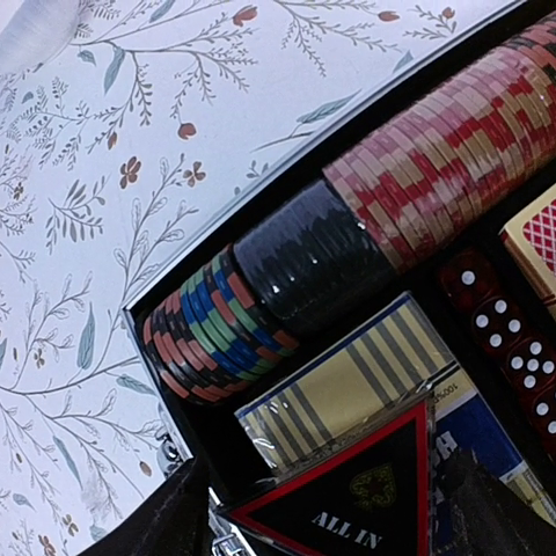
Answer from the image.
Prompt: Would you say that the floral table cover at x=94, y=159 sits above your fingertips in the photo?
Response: yes

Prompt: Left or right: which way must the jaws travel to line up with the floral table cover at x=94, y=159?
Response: left

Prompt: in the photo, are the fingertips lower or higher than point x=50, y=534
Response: higher

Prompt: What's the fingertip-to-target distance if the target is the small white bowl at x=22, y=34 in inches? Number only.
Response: 12.9

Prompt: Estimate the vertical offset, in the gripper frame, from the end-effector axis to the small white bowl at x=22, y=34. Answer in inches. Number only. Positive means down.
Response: -6.5

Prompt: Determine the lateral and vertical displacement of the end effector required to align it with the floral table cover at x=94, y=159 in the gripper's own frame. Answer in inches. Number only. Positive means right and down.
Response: (-5.3, -2.6)

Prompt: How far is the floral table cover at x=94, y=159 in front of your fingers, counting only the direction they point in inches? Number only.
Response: 5.7

